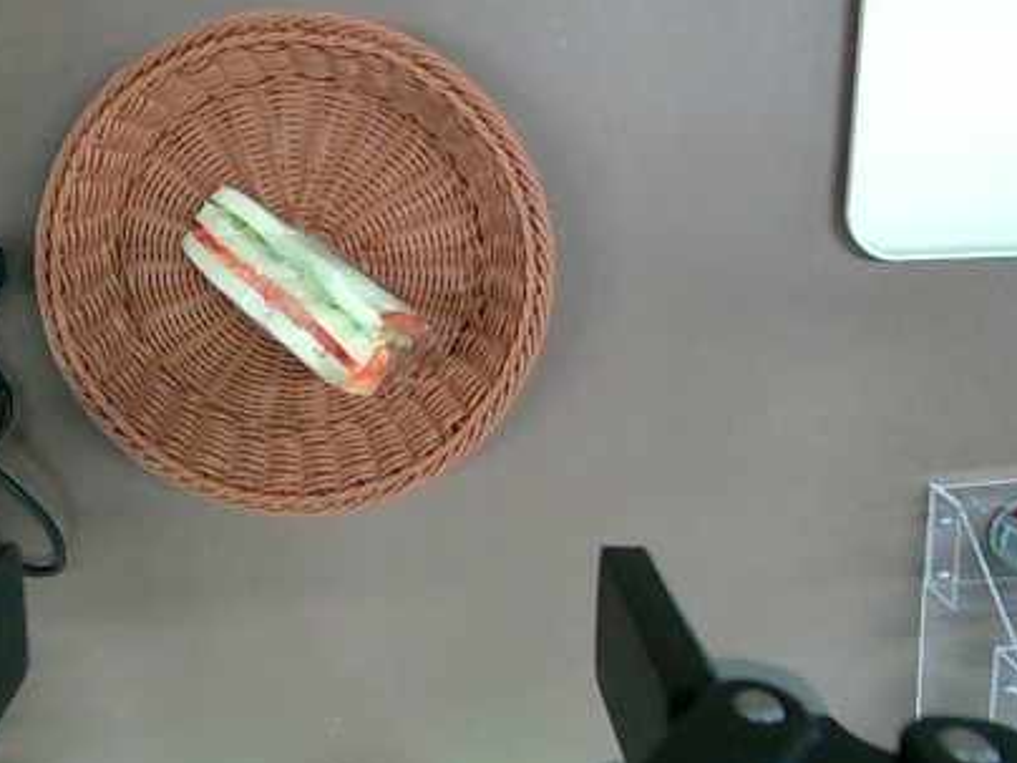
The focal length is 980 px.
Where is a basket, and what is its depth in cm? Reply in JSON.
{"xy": [331, 119], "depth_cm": 57.3}
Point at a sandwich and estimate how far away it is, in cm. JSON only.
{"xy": [353, 333], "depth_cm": 49.2}
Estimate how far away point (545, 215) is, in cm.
54.7
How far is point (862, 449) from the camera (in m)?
0.648
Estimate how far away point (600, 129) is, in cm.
59.7
